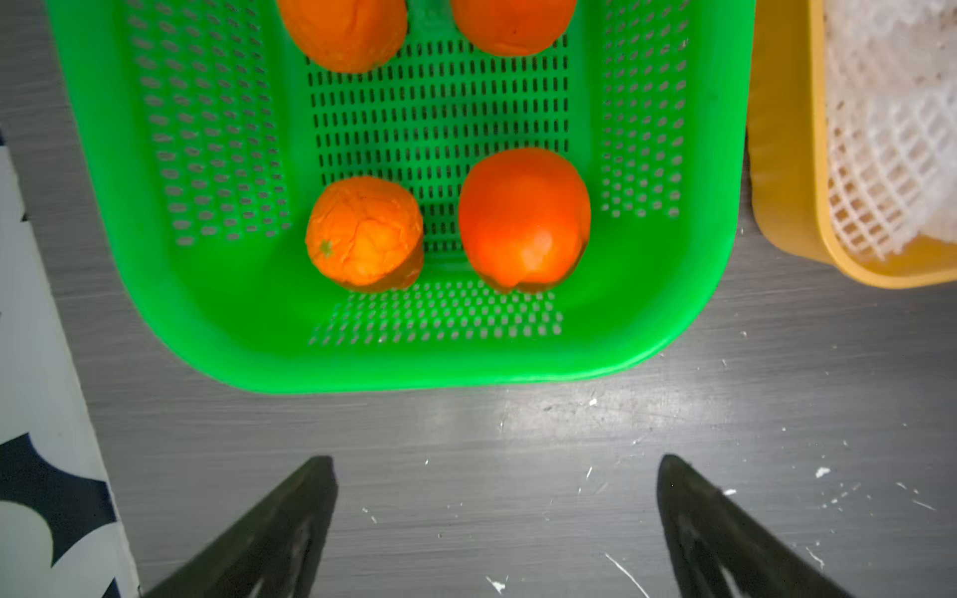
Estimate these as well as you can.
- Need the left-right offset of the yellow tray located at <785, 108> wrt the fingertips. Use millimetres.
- About 155 millimetres to the right.
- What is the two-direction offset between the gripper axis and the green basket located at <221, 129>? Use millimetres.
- The gripper should go 144 millimetres to the left and 78 millimetres up.
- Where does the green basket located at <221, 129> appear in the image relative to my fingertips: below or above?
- The green basket located at <221, 129> appears above the fingertips in the image.
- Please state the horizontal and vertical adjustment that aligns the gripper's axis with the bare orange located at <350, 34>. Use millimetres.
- To line the gripper up with the bare orange located at <350, 34> in its own frame, it should move 68 millimetres to the left and 119 millimetres up.
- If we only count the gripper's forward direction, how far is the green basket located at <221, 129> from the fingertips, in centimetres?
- 13.6 centimetres forward.
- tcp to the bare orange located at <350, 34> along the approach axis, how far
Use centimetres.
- 14.0 centimetres along the approach axis.
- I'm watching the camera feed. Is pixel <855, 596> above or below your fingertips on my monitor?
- Pixel <855, 596> appears below the fingertips in the picture.
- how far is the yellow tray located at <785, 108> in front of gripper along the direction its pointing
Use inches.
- Around 5.2 inches forward.
